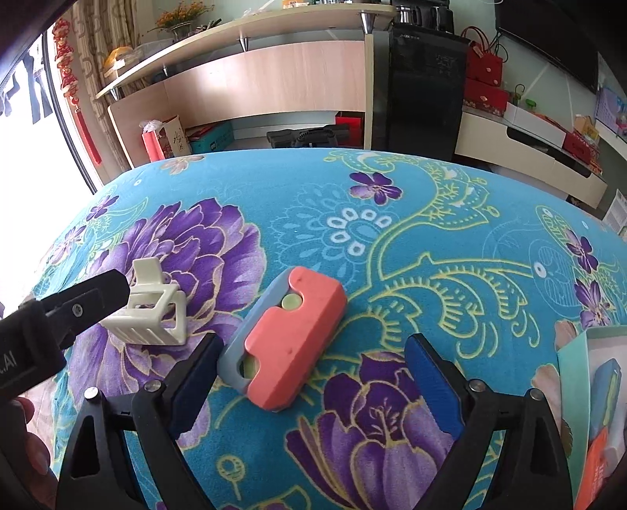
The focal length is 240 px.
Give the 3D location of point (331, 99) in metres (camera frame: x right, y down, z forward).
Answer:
(0.098, -0.858, 0.991)

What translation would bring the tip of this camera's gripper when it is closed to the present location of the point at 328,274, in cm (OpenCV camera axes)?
(0.8, -3.4, 1.3)

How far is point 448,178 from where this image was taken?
0.627 feet

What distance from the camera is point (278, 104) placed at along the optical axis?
3.451 ft

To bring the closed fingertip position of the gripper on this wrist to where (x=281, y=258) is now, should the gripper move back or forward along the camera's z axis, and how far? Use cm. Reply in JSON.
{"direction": "forward", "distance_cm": 2.4}

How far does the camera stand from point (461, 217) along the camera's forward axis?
0.161 m

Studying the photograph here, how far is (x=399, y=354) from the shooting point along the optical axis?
0.366 ft

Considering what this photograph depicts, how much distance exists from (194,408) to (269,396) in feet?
0.101

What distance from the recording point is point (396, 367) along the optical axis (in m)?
0.108

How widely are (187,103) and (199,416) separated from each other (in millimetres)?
1619

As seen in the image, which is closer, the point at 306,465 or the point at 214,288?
the point at 306,465

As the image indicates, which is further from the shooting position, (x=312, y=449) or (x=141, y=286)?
(x=141, y=286)

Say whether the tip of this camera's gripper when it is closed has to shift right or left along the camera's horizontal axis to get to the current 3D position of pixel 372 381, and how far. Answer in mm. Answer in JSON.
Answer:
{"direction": "right", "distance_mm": 28}

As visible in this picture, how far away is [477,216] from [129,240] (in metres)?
0.316

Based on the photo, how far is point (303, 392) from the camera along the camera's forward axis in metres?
0.104

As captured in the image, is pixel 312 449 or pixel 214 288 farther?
pixel 214 288

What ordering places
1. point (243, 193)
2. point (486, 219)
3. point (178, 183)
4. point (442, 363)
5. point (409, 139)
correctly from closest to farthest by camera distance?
point (442, 363) → point (486, 219) → point (243, 193) → point (178, 183) → point (409, 139)

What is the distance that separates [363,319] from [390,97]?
1.052m

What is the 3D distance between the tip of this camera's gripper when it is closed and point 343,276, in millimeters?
38

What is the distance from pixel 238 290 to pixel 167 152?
123.9 cm

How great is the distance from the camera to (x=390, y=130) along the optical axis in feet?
2.984

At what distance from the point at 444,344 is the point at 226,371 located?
0.111 meters

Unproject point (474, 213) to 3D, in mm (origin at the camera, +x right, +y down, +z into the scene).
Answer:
(135, -47, 163)

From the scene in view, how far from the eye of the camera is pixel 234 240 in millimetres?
168

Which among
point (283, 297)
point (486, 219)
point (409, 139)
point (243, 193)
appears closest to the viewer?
point (283, 297)

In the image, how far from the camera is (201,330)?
12.7 centimetres

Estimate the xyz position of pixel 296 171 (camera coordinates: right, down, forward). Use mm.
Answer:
(-15, -93, 214)
